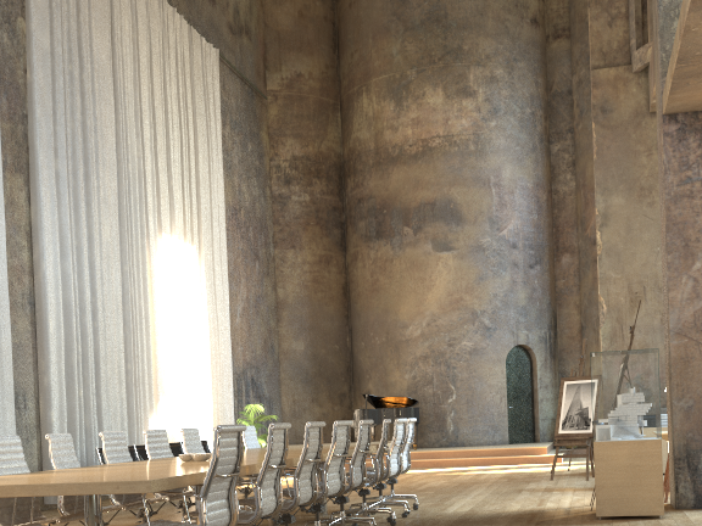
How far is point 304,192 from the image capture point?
2661cm

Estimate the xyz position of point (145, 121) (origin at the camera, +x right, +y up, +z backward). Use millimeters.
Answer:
(-3464, 2347, -18565)

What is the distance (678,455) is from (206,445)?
30.2 ft

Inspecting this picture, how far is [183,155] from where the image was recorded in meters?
20.1

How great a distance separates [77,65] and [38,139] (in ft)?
5.91

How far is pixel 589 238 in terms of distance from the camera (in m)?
25.6

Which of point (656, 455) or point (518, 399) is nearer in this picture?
point (656, 455)

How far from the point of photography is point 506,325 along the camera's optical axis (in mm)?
24862

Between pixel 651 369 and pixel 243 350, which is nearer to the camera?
pixel 243 350

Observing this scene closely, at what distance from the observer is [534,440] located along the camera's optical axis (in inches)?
985

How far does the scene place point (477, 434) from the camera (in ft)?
79.8

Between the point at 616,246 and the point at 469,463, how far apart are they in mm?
6088

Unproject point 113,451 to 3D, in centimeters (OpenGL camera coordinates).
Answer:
(-196, -154, -867)

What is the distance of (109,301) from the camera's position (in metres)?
16.4

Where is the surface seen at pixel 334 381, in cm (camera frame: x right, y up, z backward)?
(-40, -291, -2634)

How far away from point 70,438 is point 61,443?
187 millimetres

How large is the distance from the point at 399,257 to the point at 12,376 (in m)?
13.2

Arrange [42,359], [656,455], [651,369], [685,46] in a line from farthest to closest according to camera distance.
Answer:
1. [651,369]
2. [42,359]
3. [656,455]
4. [685,46]

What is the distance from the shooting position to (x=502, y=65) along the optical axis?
84.6ft

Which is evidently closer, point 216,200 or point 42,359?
point 42,359

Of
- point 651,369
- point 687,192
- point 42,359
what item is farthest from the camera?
point 651,369

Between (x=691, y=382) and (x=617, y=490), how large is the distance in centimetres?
152

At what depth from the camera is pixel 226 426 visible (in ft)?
18.6
